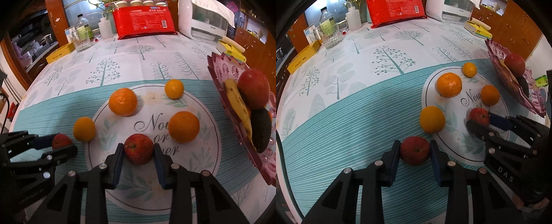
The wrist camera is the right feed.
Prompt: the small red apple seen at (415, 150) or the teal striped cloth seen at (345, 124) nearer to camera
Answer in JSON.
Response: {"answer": "small red apple"}

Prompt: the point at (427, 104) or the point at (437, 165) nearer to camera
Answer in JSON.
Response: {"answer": "point at (437, 165)"}

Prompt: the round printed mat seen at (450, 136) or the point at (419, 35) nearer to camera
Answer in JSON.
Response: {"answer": "round printed mat seen at (450, 136)"}

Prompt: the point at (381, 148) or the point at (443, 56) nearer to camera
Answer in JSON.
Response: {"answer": "point at (381, 148)"}

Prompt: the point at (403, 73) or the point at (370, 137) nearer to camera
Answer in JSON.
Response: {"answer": "point at (370, 137)"}

